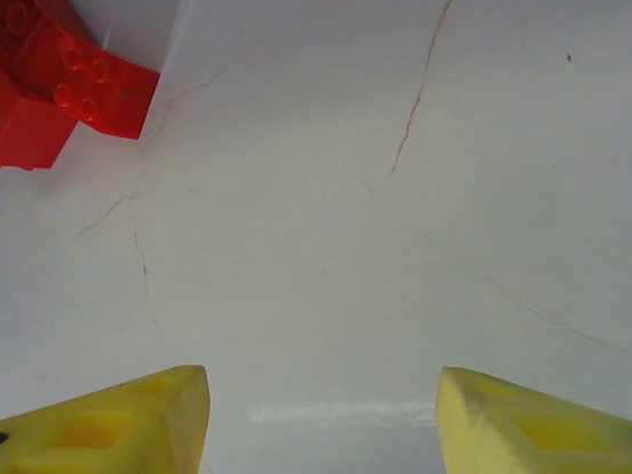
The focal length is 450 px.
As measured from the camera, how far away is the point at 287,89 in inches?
6.75

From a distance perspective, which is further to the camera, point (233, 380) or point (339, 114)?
point (233, 380)

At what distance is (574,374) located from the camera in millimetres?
140

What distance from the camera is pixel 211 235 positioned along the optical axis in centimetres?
19.0

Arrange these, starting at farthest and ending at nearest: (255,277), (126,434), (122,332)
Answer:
(122,332)
(255,277)
(126,434)

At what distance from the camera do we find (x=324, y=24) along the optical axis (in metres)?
0.164

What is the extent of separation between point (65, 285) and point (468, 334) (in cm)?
19.5

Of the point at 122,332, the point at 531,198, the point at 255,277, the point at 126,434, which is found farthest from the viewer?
the point at 122,332

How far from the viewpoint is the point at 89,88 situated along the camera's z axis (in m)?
0.181

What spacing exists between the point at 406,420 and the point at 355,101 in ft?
0.385

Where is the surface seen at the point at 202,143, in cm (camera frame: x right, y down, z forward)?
(-4.8, -4.0, 18.8)

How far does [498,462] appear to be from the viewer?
65mm

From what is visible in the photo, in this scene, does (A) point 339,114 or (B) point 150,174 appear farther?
(B) point 150,174

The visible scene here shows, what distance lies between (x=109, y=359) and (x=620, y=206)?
0.222 m

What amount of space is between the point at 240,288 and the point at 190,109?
7.9 cm

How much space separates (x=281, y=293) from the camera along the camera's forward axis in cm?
17.9

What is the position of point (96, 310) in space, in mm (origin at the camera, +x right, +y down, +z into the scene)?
(-109, 36, 220)

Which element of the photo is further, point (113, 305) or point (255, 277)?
point (113, 305)

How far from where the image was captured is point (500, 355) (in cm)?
14.9

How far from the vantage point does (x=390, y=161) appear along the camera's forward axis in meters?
0.158

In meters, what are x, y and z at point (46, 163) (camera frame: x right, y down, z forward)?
(-0.134, -0.037, 0.220)

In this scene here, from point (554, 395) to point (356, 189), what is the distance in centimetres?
9.4
